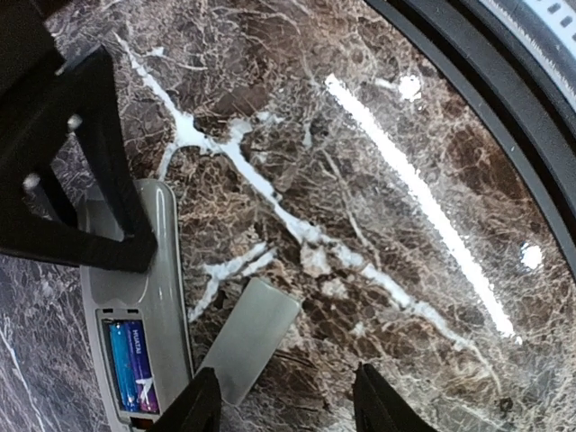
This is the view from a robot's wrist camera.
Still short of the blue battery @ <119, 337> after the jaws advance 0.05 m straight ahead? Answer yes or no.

no

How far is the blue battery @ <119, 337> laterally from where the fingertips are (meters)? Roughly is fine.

left by 0.07

